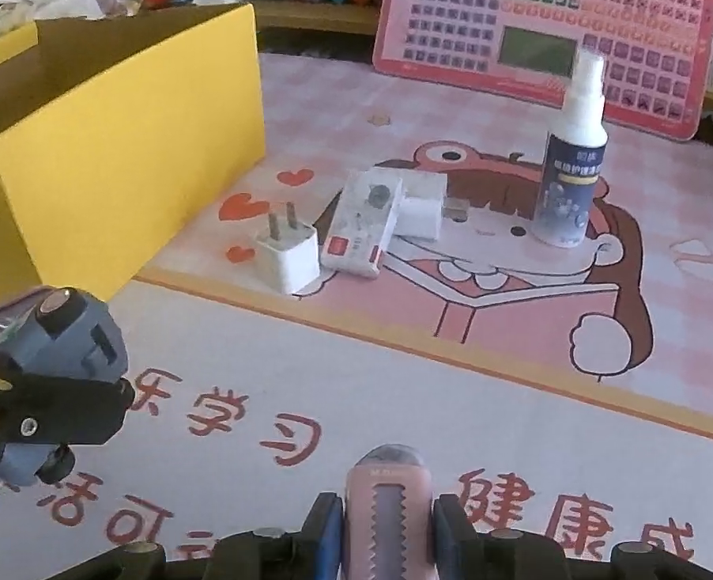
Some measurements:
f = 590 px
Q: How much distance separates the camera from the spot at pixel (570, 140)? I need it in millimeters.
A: It's 295 millimeters away.
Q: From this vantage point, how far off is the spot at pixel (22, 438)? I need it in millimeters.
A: Depth: 128 millimeters.
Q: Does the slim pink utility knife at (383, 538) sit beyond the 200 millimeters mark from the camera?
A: no
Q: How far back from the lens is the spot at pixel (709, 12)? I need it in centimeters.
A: Somewhere near 42.2 centimeters.
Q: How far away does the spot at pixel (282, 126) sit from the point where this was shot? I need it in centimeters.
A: The spot at pixel (282, 126) sits about 47.0 centimeters away.
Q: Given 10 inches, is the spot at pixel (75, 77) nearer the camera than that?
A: no
